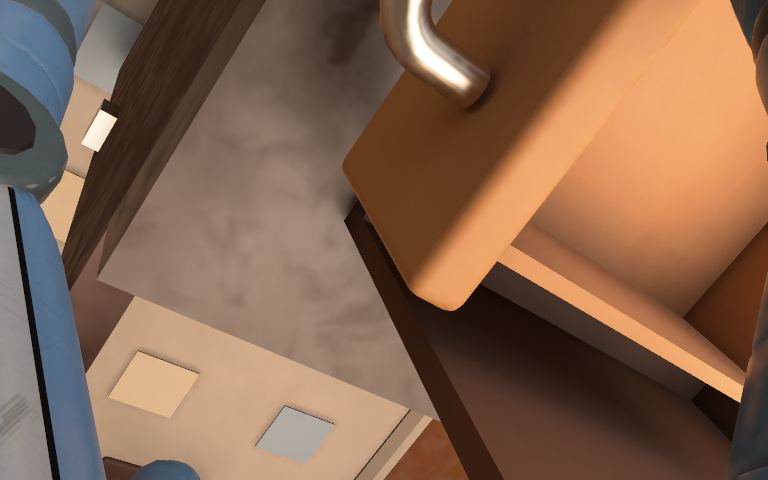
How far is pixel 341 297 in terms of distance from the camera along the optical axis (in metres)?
0.293

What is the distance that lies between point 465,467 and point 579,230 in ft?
0.392

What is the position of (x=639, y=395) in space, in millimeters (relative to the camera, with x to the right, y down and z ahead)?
(111, 67, 298)

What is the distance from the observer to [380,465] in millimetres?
1610

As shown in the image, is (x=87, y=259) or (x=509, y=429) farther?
(x=87, y=259)

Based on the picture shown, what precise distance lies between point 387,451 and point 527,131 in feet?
5.042

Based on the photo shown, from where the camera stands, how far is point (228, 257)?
0.890ft

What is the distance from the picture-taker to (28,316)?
61 millimetres

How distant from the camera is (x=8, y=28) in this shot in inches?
3.53

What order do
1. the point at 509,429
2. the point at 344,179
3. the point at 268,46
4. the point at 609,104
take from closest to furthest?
the point at 609,104, the point at 509,429, the point at 268,46, the point at 344,179

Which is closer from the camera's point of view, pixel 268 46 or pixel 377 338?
pixel 268 46

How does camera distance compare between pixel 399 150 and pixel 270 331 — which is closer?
pixel 399 150

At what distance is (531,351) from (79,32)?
18.8cm

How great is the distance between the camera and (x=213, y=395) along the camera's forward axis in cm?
140.7

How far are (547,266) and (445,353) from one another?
40 millimetres

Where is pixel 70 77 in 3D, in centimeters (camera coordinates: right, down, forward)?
(-4.5, -2.4, 10.0)

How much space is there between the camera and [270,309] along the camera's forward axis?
0.287 m

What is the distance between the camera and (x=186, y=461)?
1.466 metres

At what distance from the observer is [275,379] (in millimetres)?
1429

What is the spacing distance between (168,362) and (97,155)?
75.5 cm

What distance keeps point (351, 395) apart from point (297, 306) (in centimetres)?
125.1

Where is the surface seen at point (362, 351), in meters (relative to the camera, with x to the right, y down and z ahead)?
(-0.010, 0.050, 0.309)

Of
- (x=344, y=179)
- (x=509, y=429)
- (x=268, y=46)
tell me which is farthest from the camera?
(x=344, y=179)
